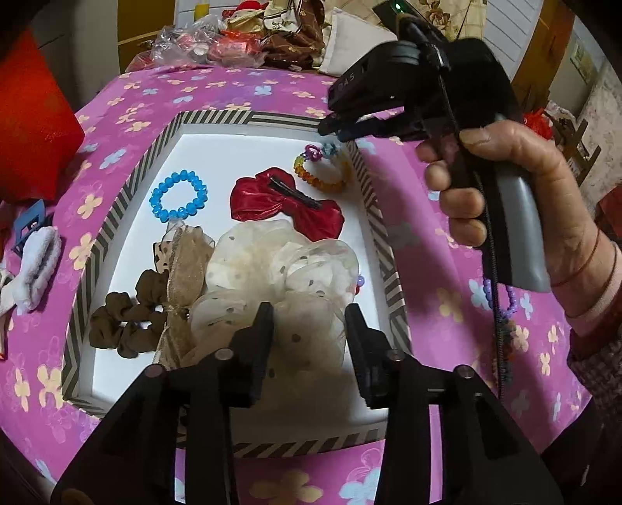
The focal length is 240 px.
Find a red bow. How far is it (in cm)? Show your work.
Position in the image: (287, 204)
Endpoints: (233, 187), (344, 218)
Size in the image = √((344 - 233)² + (218 - 187)²) = 115 px
Real size ≈ 10.7 cm
Depth = focal length · real size / size in the image = 240 · 10.7 / 115 = 22.3 cm
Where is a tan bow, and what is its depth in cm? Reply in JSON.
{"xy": [182, 267], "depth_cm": 13.6}
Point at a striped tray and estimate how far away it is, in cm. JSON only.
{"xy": [383, 237], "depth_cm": 18.6}
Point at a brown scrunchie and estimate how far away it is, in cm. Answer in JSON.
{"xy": [124, 322], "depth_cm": 12.4}
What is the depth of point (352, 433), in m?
0.127
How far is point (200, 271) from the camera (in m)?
0.142
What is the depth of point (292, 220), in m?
0.215
